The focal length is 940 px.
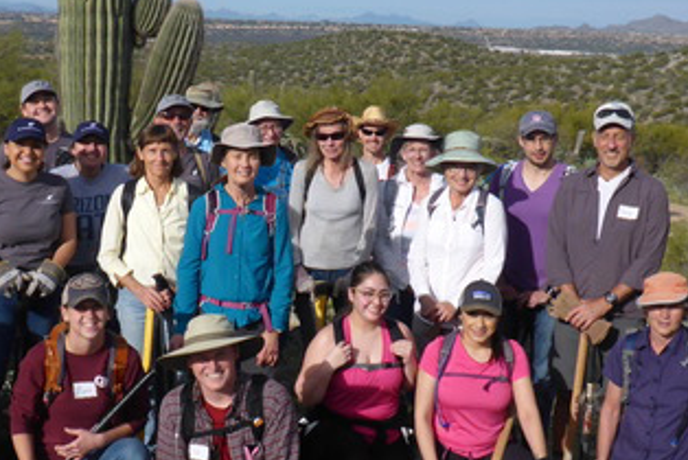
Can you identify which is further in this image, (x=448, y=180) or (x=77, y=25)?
(x=77, y=25)

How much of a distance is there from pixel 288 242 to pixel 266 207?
21 centimetres

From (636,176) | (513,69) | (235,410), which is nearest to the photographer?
(235,410)

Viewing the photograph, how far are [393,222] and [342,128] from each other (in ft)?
2.50

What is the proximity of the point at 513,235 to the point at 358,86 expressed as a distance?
33.3 metres

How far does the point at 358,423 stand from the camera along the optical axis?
4.77m

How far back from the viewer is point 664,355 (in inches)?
177

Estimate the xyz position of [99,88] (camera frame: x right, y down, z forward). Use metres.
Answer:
(-2.55, -1.48, 9.63)

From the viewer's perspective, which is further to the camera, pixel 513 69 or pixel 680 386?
pixel 513 69

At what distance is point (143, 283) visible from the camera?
496 cm

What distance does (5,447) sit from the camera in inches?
197

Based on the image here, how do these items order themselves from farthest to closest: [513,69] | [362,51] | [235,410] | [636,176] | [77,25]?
[362,51]
[513,69]
[77,25]
[636,176]
[235,410]

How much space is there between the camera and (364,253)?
5360 millimetres

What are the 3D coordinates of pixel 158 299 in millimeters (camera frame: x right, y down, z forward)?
(-971, 361, 4851)

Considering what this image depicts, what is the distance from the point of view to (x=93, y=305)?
425 centimetres

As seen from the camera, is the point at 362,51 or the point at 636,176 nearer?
the point at 636,176

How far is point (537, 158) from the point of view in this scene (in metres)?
5.39

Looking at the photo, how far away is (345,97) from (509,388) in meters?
22.5

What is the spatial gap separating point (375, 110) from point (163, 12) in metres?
4.54

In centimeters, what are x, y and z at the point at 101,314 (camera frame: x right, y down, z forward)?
(-113, 39, 430)

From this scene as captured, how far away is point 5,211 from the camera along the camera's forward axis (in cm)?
493

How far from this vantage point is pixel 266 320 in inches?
189

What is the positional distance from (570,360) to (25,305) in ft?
9.75
